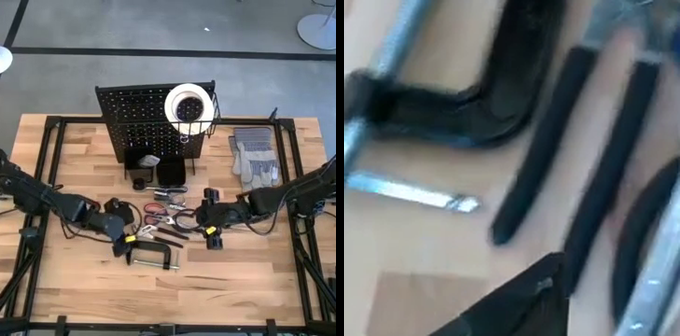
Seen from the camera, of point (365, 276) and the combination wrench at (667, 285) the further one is point (365, 276).
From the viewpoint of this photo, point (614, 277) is 0.187 m away.
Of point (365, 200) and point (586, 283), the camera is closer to point (586, 283).
